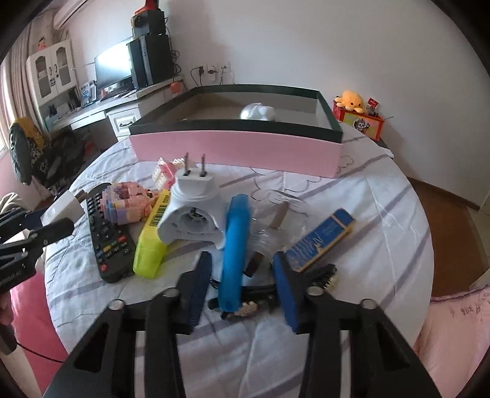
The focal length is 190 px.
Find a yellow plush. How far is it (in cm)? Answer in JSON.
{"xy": [351, 100], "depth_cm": 83.4}
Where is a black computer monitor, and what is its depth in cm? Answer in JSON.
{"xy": [109, 75], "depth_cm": 96.8}
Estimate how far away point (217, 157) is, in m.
0.22
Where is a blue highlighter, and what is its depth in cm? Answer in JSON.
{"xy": [239, 213], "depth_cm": 14.0}
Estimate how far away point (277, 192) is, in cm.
18.7
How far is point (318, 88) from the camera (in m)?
0.99
